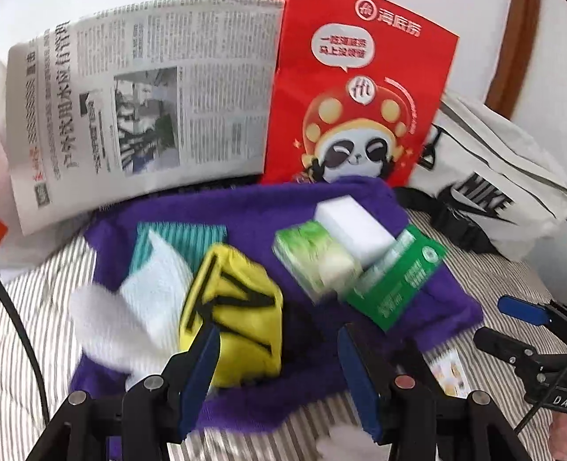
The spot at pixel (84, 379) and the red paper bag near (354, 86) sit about 0.36m from each other.
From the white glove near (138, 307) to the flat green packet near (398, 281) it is 0.24m.
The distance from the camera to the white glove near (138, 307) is 0.18m.
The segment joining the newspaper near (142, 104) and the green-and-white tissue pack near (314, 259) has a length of 0.22m.
